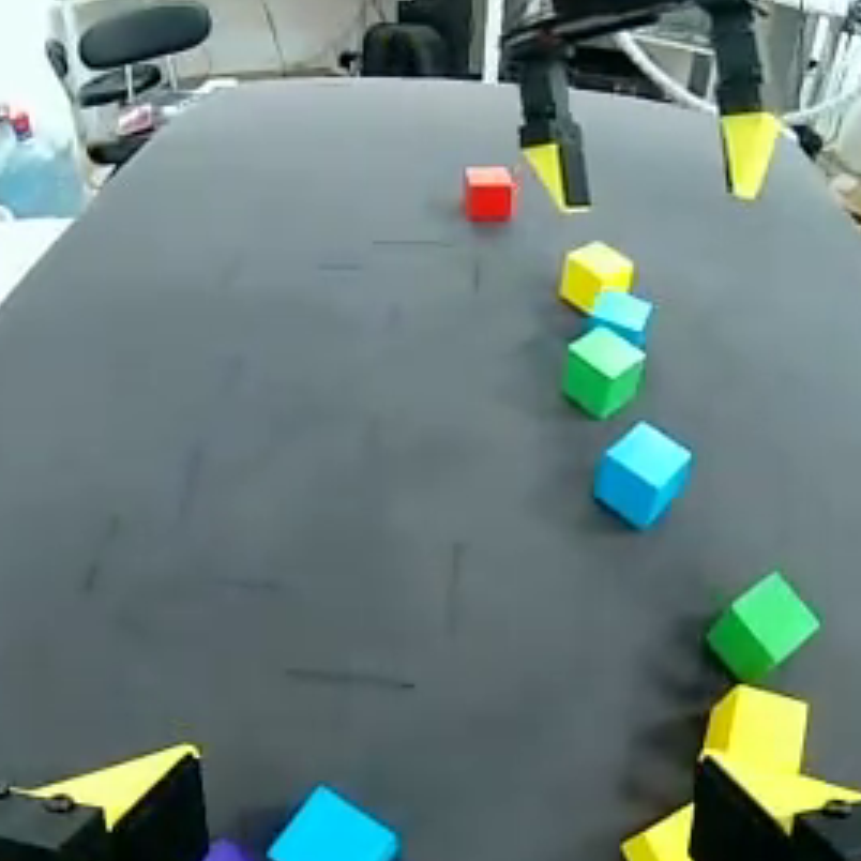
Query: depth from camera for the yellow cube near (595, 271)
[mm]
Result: Approximately 370 millimetres.
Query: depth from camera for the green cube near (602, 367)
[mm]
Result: Approximately 321 millimetres.
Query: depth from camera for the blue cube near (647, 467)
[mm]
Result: Approximately 285 millimetres.
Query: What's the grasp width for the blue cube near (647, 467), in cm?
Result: Approximately 4 centimetres.
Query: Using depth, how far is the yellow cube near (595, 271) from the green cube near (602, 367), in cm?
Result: Approximately 9 centimetres.
